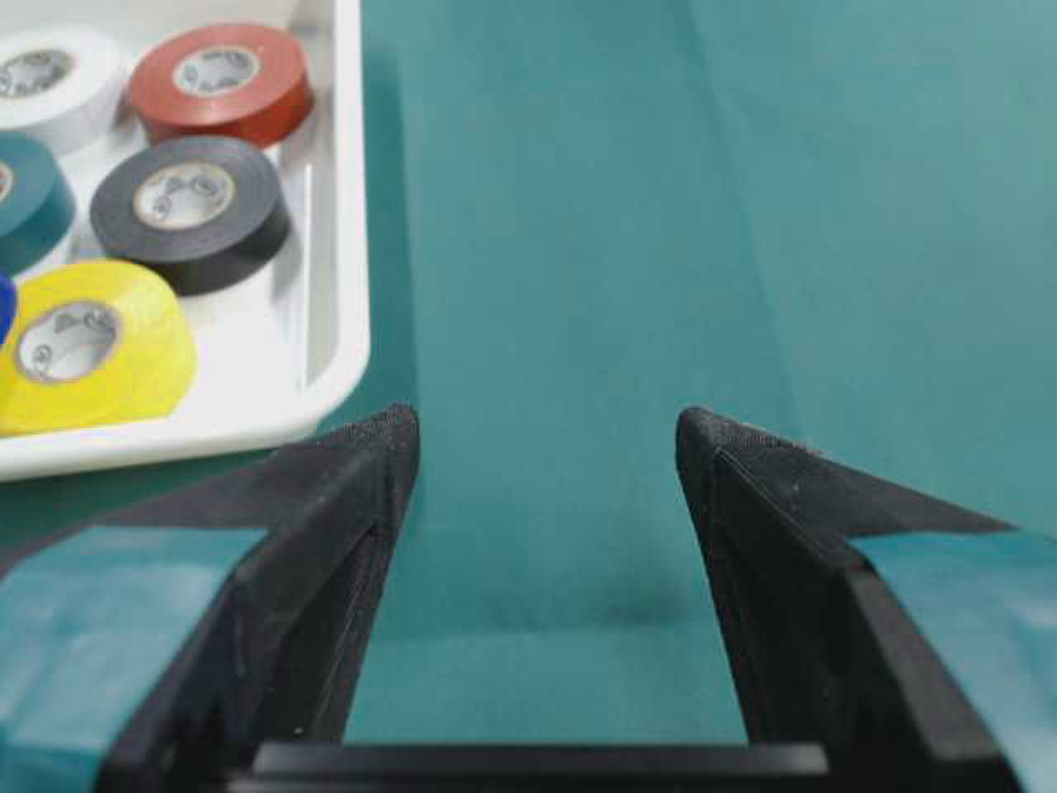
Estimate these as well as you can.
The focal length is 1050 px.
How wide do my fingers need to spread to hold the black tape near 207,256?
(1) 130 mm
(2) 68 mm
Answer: 2
